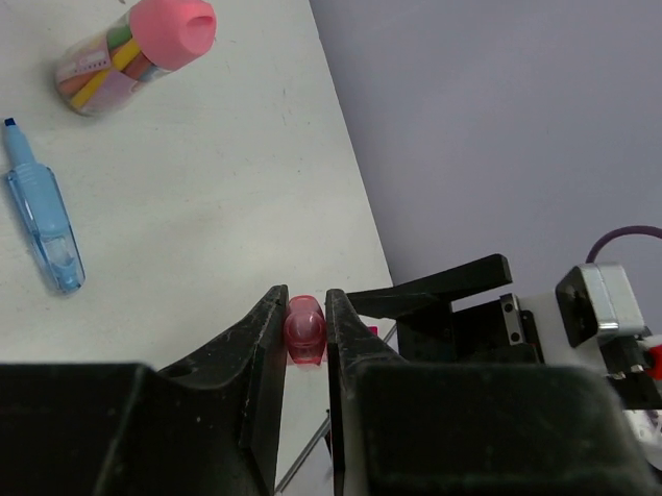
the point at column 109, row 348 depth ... 29.2 cm.
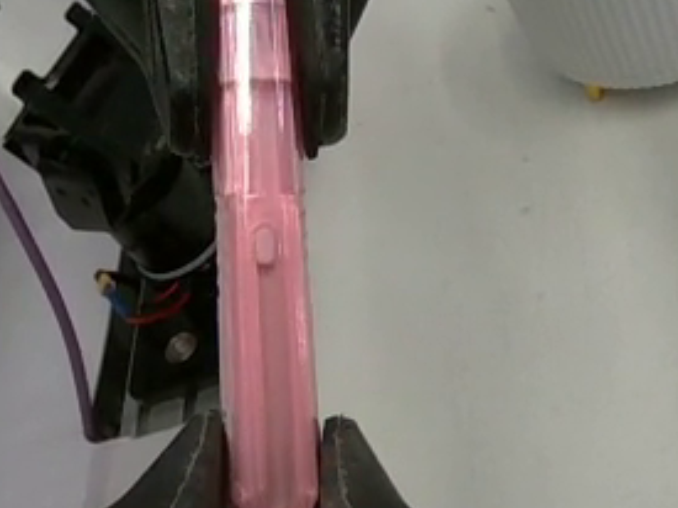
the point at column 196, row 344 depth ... 51.3 cm.
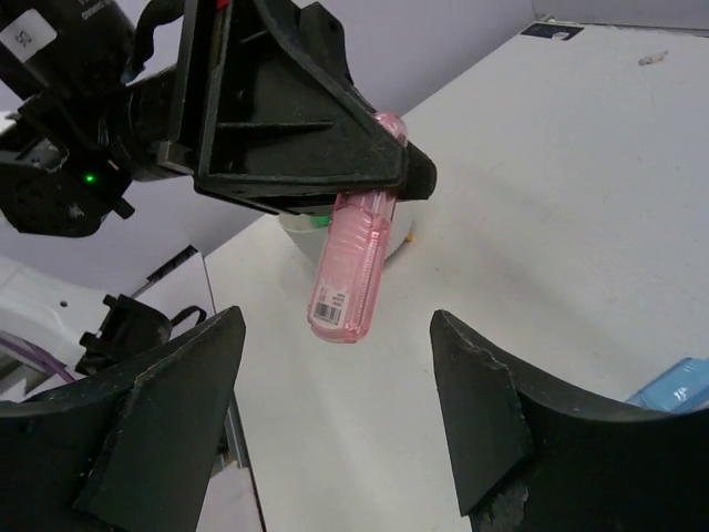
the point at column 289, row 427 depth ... 42.7 cm.
